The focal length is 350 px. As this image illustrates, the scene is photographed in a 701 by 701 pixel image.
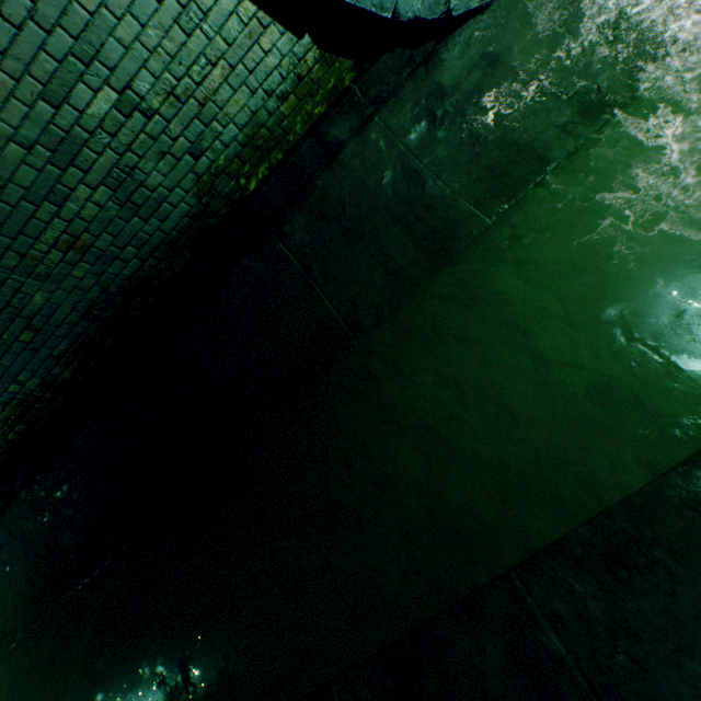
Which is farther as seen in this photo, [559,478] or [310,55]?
[310,55]

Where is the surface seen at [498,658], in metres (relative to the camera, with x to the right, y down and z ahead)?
(0.70, 1.46, 1.66)

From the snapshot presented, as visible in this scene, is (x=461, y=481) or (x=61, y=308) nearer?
(x=461, y=481)

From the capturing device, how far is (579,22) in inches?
95.8

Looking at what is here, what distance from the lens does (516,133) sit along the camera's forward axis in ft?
8.14

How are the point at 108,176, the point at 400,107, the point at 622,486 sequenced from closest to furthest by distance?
1. the point at 622,486
2. the point at 108,176
3. the point at 400,107

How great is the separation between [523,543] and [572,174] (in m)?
2.32

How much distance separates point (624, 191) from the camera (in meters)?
2.14

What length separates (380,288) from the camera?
269 centimetres

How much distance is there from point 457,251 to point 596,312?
3.06 feet

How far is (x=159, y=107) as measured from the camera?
7.55 ft

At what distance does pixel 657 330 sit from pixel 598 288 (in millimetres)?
367

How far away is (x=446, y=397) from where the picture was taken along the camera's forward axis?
231 centimetres

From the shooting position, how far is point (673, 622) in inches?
55.4

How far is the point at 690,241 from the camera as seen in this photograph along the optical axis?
189cm

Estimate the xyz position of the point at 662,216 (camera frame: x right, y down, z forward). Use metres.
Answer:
(1.78, -0.77, 2.00)

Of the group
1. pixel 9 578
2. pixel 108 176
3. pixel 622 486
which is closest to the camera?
pixel 622 486

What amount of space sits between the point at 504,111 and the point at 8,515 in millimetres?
6397

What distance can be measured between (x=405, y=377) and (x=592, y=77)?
2.35m

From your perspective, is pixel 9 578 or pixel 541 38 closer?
pixel 541 38

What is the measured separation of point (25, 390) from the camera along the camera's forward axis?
10.8ft

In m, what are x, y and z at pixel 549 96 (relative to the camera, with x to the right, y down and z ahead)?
(1.38, -1.76, 2.43)

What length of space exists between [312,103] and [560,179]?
6.23ft
